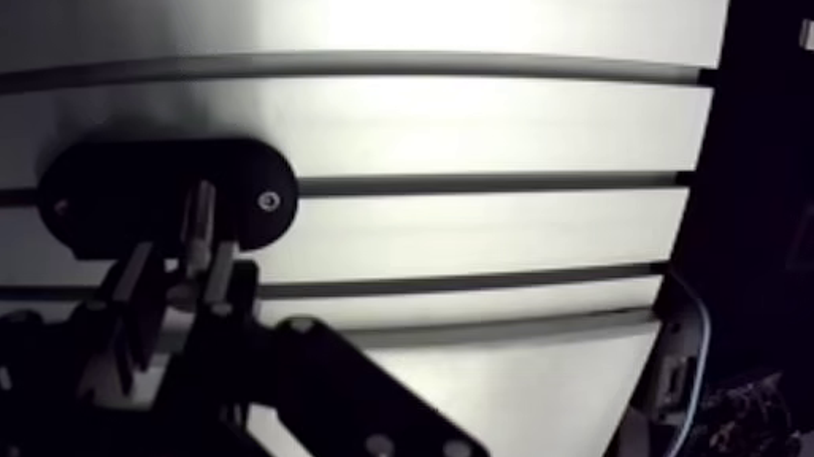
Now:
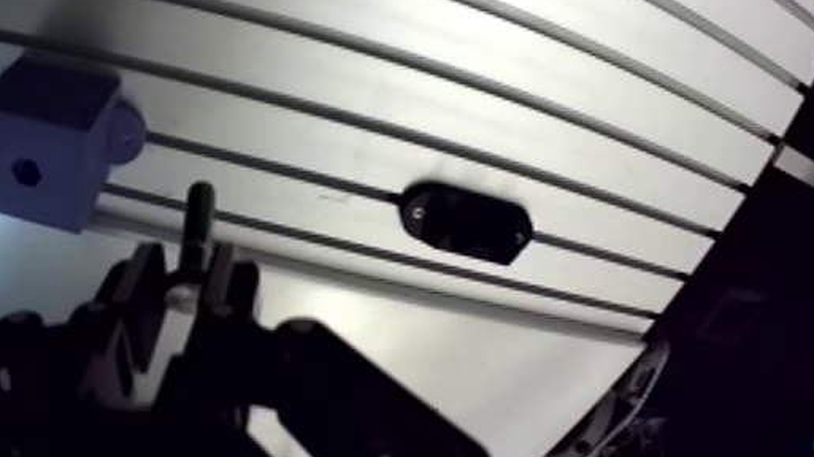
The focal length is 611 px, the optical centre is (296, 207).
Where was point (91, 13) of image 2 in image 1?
out of view
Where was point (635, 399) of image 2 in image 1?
[675, 415]
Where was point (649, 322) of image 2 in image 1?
[657, 281]
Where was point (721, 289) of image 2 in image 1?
[792, 208]
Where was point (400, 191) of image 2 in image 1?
[33, 181]
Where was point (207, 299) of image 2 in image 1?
on the gripper
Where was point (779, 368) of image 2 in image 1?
out of view
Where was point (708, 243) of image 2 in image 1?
[701, 97]
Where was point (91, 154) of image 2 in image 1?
out of view
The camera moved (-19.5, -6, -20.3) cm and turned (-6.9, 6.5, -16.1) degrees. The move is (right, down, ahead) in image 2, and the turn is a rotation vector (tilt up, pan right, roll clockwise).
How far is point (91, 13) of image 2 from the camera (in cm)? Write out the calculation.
Same point in image 1: out of view, so can't triangulate
Depth by eye ≈ 34.9 cm
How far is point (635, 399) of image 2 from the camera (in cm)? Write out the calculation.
Same point in image 1: (675, 415)
Lens distortion: too large to triangulate
Depth by eye ≈ 52.6 cm
